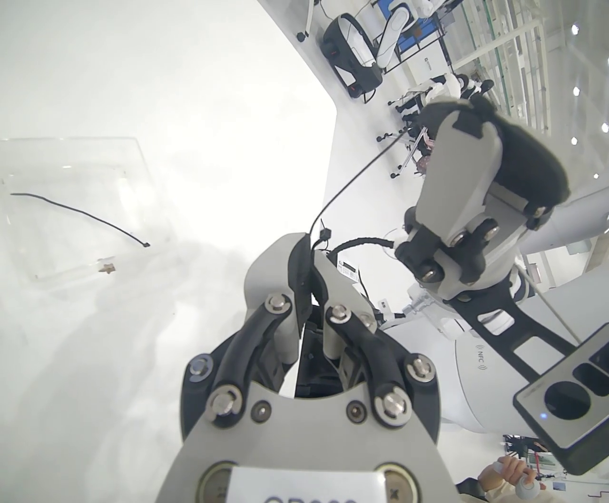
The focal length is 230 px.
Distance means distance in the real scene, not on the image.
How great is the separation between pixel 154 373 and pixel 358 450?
211mm

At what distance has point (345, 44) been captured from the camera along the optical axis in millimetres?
1894

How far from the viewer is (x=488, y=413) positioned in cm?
33.2

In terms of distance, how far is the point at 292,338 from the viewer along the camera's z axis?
93 mm

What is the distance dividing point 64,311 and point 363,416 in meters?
0.218

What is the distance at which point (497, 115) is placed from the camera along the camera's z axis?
0.062 meters

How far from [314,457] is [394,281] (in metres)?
2.427

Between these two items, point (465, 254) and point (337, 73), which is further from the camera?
point (337, 73)

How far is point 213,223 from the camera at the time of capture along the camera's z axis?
0.866ft

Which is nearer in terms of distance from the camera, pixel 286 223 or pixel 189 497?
pixel 189 497

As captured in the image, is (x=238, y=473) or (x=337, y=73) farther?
(x=337, y=73)

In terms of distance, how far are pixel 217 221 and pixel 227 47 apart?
0.290 metres

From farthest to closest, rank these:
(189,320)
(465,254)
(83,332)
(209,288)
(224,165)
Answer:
(224,165)
(209,288)
(189,320)
(83,332)
(465,254)

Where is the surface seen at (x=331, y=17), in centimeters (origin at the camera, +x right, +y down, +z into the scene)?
(23.1, -258.3, 236.4)

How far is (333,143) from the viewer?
1950 mm

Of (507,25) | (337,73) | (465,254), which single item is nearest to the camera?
(465,254)

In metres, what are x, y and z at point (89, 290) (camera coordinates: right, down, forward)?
(-0.174, 0.031, 0.170)

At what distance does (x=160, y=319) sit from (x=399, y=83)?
15.869 ft

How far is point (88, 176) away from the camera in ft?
0.600

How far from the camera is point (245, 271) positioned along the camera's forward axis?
282mm

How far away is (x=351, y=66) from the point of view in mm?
2046

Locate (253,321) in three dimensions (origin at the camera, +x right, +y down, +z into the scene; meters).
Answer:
(-0.020, 0.025, 0.082)

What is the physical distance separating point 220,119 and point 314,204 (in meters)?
0.202
